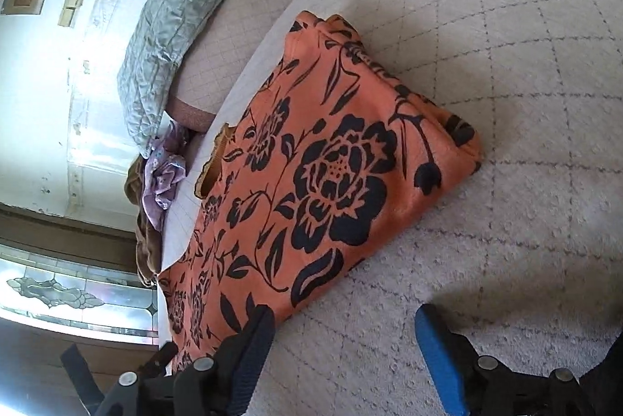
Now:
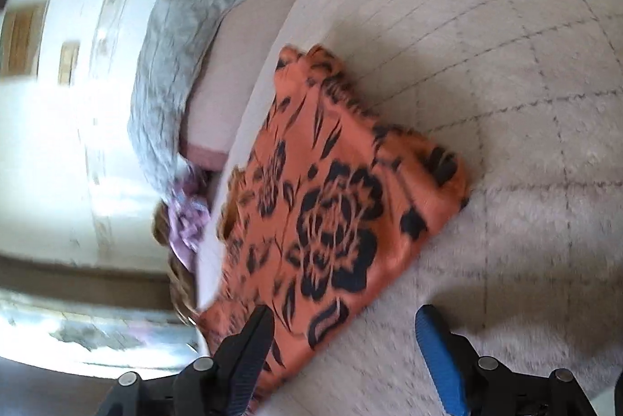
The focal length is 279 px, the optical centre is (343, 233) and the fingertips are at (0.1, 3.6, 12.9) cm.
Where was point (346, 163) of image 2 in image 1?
[360, 118]
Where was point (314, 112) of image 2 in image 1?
[329, 71]
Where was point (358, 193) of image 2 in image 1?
[371, 146]
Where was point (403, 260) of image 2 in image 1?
[411, 211]
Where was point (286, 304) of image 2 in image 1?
[271, 255]
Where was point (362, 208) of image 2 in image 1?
[373, 160]
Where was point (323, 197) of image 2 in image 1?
[330, 149]
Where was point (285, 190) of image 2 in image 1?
[284, 144]
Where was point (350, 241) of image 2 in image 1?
[356, 190]
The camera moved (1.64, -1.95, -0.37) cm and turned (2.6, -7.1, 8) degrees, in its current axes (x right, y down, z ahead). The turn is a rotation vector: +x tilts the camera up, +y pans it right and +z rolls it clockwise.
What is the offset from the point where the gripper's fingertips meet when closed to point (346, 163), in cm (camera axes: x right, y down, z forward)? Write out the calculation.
In image 1: (360, 118)
Lens distortion: too large to triangulate
Depth by eye ≈ 14.2 cm
Right of the camera = (x - centre x) * depth / focal length = (346 - 343) * 14.2 / 279 = 0.2 cm
Down from the camera = (y - centre y) * depth / focal length = (163 - 233) * 14.2 / 279 = -3.6 cm
From the fingertips = (right, down, depth) - fingertips = (0.2, -3.6, 14.2) - (0.1, 3.6, 12.9) = (0.1, -7.2, 1.3) cm
Is that point where the fingertips would close? no
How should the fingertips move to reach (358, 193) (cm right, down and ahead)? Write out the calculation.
In image 1: (371, 146)
Lens distortion: too large to triangulate
Depth by eye ≈ 13.1 cm
Right of the camera = (x - centre x) * depth / focal length = (358 - 343) * 13.1 / 279 = 0.7 cm
Down from the camera = (y - centre y) * depth / focal length = (193 - 233) * 13.1 / 279 = -1.9 cm
From the fingertips = (right, down, depth) - fingertips = (0.7, -1.9, 13.1) - (0.1, 3.6, 12.9) = (0.6, -5.5, 0.2) cm
Is that point where the fingertips would close? no
